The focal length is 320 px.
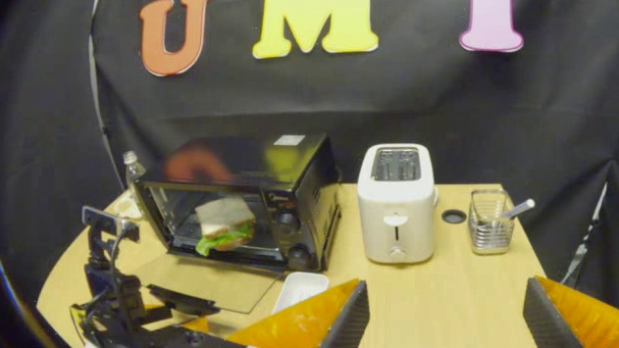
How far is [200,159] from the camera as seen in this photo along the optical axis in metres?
0.618

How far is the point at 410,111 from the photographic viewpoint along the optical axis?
78.5 cm

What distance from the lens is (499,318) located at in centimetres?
36.0

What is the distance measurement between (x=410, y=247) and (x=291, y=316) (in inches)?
17.08

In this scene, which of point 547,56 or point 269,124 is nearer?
point 547,56

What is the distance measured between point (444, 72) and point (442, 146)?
0.233m

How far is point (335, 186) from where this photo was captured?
68.2 cm

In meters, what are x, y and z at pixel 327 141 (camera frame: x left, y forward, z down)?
(-0.035, 0.638, -0.073)

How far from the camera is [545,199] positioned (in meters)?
0.771

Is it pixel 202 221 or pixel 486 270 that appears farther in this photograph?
pixel 202 221

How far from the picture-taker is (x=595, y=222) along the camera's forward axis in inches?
29.01

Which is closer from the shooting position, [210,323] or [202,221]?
[210,323]

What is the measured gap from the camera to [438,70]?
714mm

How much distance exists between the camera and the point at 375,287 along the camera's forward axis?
0.488 meters

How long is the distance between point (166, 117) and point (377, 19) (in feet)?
2.585

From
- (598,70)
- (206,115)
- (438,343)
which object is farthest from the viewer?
(206,115)

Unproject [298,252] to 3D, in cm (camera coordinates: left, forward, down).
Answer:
(2.4, 50.4, 14.2)

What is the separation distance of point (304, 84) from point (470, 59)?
0.454 meters

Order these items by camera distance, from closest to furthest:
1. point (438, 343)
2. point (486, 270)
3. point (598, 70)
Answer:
1. point (438, 343)
2. point (486, 270)
3. point (598, 70)

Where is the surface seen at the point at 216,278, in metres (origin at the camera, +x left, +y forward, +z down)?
(0.200, 0.570, 0.223)

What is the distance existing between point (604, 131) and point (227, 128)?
3.821 feet

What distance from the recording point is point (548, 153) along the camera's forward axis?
0.701 metres

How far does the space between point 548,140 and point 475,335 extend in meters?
0.675
